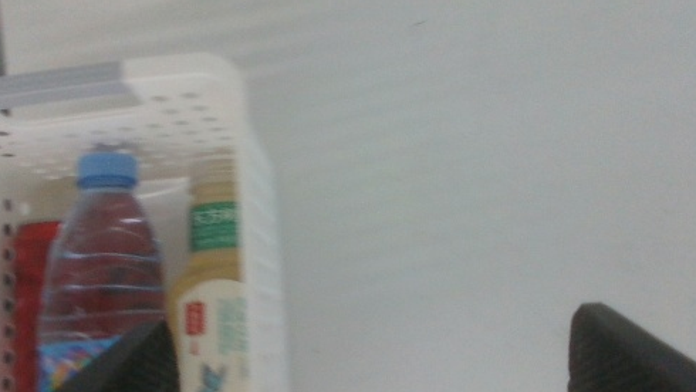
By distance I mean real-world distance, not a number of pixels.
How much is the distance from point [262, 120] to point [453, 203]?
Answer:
15.2 centimeters
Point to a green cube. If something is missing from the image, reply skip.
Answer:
skip
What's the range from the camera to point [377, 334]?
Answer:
42.5 centimeters
